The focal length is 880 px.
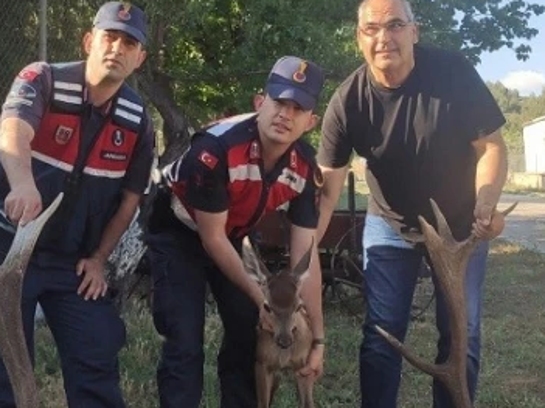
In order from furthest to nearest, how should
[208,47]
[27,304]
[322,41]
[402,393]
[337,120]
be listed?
[208,47], [322,41], [402,393], [337,120], [27,304]

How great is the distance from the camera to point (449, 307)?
3.51 metres

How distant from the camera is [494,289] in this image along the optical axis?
422 inches

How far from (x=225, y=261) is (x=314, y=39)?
533cm

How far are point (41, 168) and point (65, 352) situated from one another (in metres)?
0.73

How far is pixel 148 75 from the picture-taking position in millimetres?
9373

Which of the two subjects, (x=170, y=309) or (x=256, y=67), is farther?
(x=256, y=67)

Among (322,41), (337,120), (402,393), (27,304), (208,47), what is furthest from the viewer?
(208,47)

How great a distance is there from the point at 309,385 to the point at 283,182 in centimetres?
87

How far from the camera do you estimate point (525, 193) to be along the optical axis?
52645 mm

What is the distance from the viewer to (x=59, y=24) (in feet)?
24.4

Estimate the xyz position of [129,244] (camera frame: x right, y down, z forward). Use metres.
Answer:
(-1.02, 0.29, 6.28)

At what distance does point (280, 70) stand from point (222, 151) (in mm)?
408

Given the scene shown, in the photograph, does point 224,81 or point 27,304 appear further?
point 224,81

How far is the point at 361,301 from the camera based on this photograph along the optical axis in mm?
8619

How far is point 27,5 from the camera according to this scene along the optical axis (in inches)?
267

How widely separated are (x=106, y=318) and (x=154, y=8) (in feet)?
16.5

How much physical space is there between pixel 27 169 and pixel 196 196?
0.76 m

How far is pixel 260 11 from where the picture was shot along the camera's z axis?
29.3ft

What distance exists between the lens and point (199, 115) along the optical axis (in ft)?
39.1

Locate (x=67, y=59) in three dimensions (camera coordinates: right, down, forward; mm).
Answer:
(-1762, -1241, 7490)

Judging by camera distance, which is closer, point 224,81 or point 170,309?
point 170,309

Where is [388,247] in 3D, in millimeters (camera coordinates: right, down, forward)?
(550, 204, 4211)
